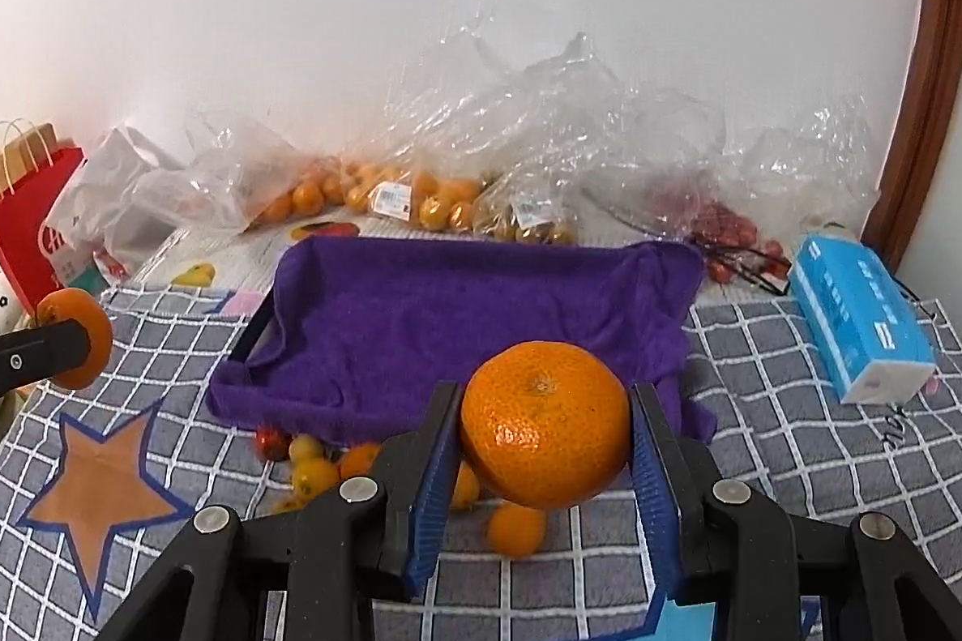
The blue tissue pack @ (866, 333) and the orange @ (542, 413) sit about 333mm from each other.
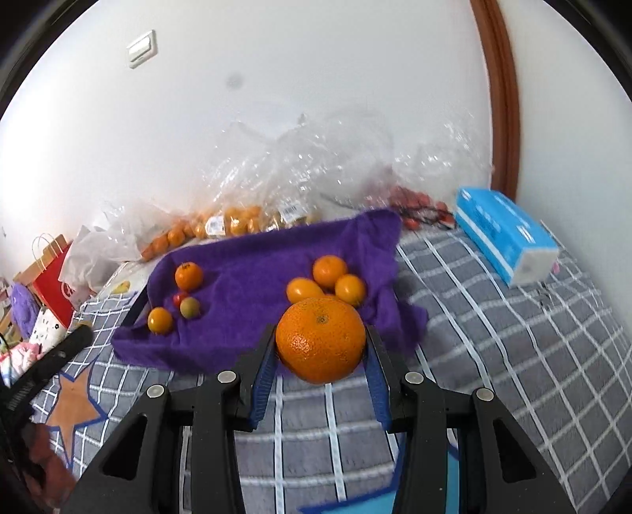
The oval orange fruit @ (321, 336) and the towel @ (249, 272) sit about 257mm from each other.
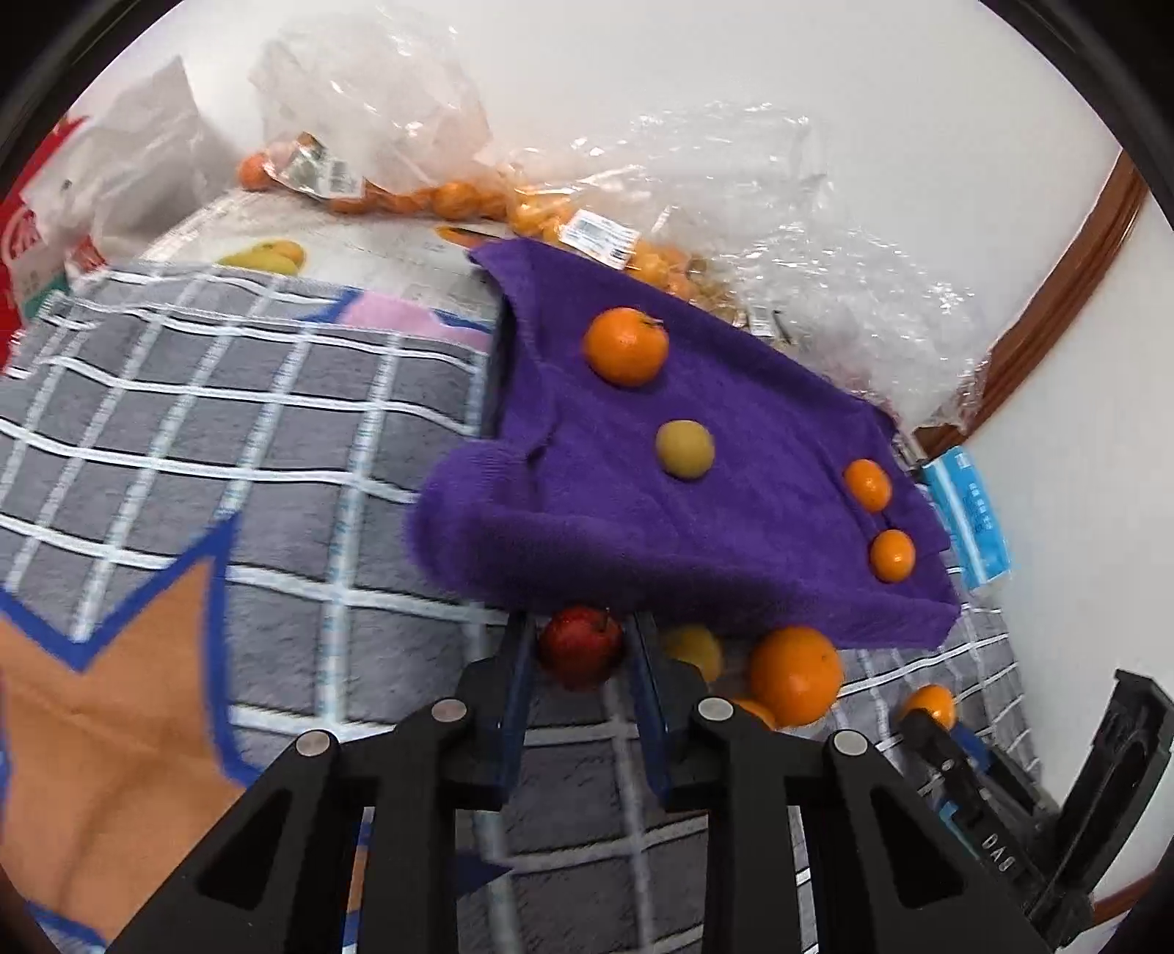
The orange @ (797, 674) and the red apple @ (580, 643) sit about 90mm from each other.
